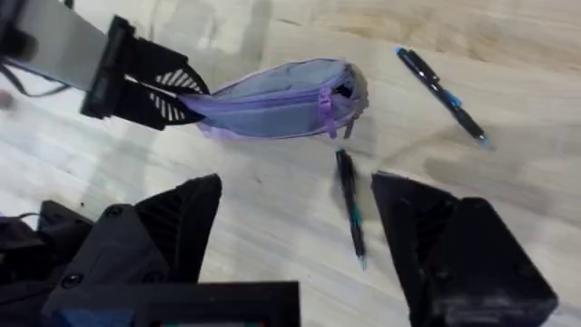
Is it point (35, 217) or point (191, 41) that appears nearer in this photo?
point (191, 41)

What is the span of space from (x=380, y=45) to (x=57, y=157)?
562mm

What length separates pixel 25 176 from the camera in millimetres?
606

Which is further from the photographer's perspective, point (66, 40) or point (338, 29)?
point (338, 29)

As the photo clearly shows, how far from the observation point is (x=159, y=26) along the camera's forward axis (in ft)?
1.625

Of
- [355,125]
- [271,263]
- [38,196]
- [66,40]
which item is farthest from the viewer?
[38,196]

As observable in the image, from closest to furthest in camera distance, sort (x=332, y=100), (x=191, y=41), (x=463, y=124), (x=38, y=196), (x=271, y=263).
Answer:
1. (x=332, y=100)
2. (x=463, y=124)
3. (x=271, y=263)
4. (x=191, y=41)
5. (x=38, y=196)

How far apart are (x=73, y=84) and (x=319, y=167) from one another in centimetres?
27.0

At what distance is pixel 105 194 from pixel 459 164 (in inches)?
20.62

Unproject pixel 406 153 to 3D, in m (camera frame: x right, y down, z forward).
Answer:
(0.129, -0.006, 0.383)

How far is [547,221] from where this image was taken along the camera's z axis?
13.31 inches

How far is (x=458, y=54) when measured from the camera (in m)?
0.361

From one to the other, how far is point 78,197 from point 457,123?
0.590 meters

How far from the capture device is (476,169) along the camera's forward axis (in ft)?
1.178

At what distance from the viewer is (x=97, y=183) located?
54.8cm

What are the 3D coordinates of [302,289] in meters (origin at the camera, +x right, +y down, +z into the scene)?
(0.011, 0.170, 0.432)

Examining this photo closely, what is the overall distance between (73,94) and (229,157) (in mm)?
317

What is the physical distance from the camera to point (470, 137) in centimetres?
36.0

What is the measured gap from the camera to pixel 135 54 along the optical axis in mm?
341

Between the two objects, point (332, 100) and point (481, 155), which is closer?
point (332, 100)

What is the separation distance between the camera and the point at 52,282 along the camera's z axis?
47.0 cm

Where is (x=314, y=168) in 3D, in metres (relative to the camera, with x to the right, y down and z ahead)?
(0.025, 0.012, 0.421)

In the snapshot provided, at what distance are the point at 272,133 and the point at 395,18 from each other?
0.194 metres
